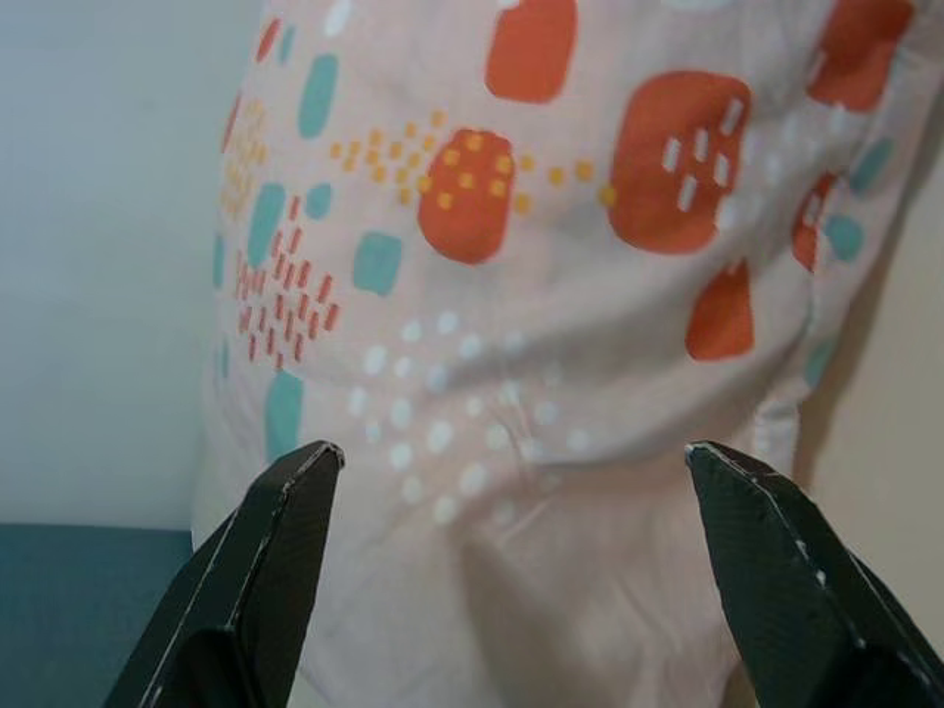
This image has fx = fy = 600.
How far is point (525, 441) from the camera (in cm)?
15.5
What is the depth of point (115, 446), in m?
0.845
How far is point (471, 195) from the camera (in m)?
0.164
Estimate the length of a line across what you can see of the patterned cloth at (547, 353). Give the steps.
True size ≈ 21.6 cm
Edge pixels: (217, 353), (829, 353)
Size in the image = 829 - 217 = 612 px
